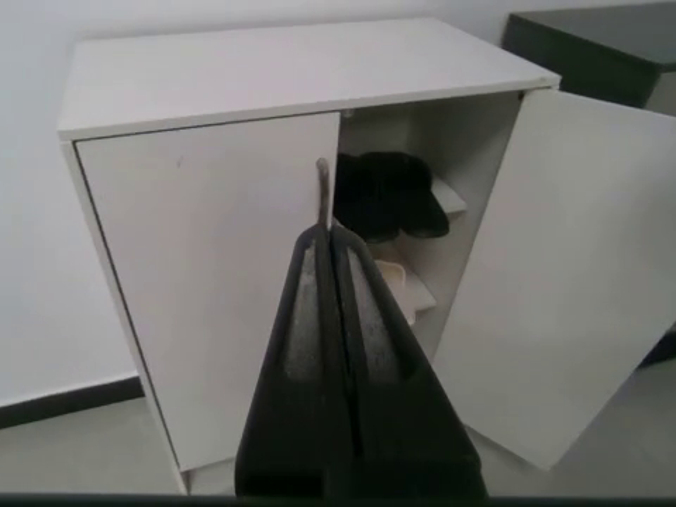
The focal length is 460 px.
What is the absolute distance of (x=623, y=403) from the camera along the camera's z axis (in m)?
1.130

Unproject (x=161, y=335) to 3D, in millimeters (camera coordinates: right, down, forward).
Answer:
(-204, 95, 515)

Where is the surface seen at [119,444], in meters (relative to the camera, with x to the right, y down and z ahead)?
(-0.449, 0.391, 0.901)

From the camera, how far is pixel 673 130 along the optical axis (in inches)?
18.61

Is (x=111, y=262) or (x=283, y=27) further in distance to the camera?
(x=283, y=27)

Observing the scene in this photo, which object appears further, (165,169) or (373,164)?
(373,164)

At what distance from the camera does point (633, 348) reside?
0.613 meters

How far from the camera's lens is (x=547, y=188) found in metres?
0.565

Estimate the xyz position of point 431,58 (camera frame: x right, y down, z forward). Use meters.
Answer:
(0.101, -0.215, 0.525)

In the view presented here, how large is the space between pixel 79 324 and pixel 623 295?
84.8cm

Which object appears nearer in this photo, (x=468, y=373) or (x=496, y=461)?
(x=468, y=373)

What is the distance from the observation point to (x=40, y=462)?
33.62 inches

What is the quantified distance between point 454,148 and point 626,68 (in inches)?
8.42

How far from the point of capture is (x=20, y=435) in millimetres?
887

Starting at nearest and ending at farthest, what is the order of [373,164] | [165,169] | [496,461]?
[165,169] < [373,164] < [496,461]

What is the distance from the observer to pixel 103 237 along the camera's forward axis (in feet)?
1.335

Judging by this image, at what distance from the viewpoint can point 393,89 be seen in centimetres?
44.6

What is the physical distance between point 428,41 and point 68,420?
0.977 metres

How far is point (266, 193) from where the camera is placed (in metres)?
0.453

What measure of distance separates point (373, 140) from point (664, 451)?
3.027 feet

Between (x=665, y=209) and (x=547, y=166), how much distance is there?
0.394 feet

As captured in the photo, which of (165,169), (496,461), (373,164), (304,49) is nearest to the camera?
(165,169)

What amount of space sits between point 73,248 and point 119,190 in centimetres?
40.1
